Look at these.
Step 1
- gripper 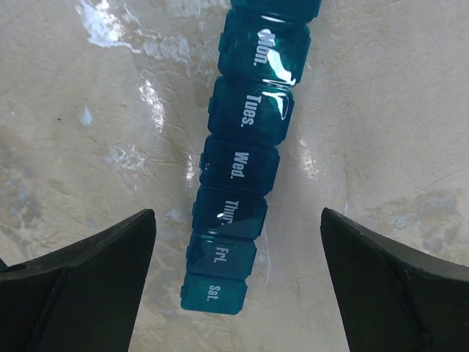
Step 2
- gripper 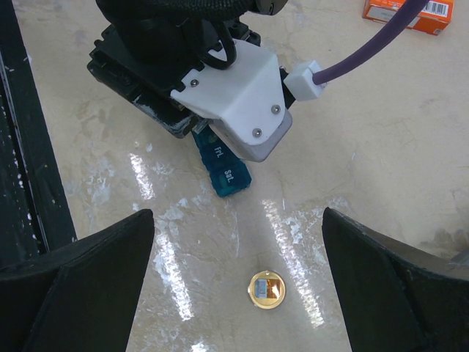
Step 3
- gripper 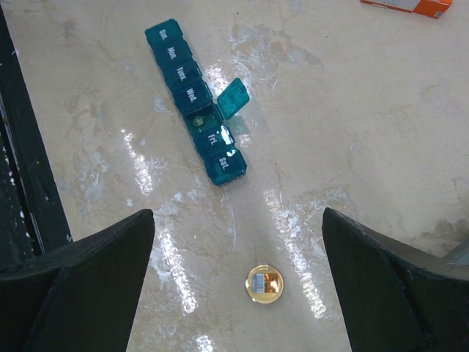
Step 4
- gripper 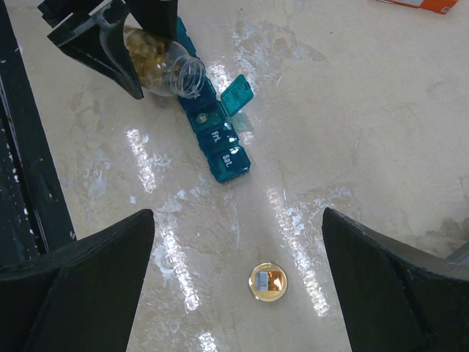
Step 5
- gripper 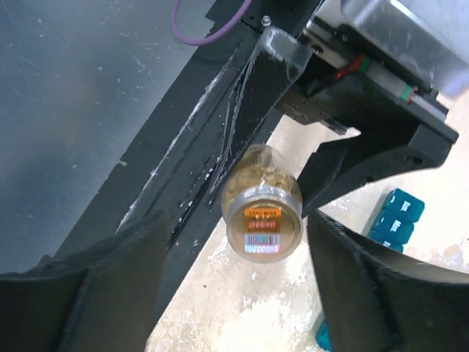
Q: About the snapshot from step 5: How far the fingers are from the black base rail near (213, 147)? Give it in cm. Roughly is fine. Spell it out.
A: Twenty-four centimetres.
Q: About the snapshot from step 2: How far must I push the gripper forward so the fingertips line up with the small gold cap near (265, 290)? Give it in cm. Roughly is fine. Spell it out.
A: Two centimetres.
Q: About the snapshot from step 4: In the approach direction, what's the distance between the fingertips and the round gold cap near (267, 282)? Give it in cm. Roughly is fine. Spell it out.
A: Two centimetres.
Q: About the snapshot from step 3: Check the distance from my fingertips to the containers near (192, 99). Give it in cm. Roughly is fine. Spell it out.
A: Twenty centimetres.
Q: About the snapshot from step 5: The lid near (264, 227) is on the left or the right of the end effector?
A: Right.
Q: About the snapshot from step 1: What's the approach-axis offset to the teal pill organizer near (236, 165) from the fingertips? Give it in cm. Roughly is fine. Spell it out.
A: Two centimetres.
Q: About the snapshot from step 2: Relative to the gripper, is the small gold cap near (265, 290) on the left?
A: No.
